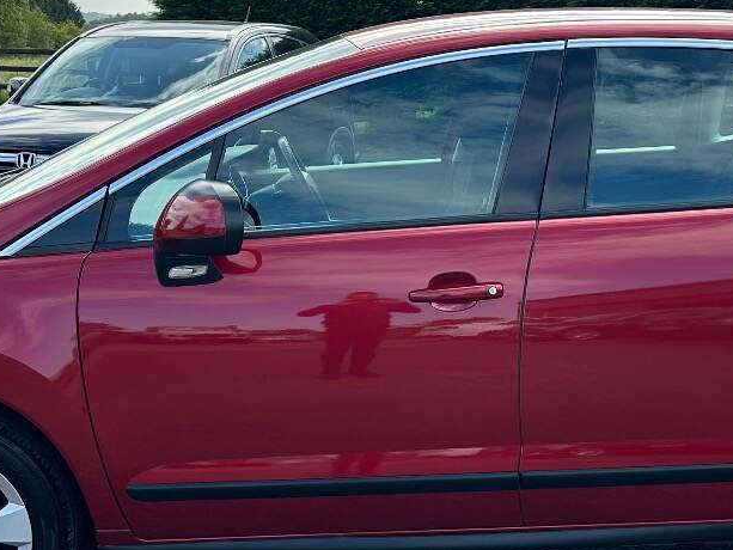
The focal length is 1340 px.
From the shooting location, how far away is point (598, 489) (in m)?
3.55

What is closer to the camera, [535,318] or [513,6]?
[535,318]

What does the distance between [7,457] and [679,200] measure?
1888 mm

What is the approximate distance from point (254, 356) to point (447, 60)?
0.96 metres

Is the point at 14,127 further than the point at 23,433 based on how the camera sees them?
Yes

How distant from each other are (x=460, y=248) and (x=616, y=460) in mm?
706

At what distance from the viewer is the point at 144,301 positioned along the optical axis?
11.4 feet

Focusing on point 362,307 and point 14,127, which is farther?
point 14,127

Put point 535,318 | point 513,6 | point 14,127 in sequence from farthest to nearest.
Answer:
point 513,6 > point 14,127 > point 535,318

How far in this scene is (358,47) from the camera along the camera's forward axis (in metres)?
3.81

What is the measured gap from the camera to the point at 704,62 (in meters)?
3.64

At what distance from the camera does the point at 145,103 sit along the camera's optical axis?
9.31 m

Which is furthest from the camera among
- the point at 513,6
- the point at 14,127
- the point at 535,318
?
the point at 513,6

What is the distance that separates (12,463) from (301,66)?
1.32 m

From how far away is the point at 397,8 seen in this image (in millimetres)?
16926

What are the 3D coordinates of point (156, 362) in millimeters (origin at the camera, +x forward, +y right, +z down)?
(3467, -540, 227)

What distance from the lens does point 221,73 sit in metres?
9.16

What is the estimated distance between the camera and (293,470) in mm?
3518

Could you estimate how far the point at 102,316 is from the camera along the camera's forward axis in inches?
137

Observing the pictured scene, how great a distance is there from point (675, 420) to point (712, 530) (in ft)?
1.19

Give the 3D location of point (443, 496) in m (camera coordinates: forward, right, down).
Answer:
(3.54, 0.20, 0.59)

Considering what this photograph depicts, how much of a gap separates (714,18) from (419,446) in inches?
58.5

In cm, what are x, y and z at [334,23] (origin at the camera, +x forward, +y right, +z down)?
(1714, -40, -319)
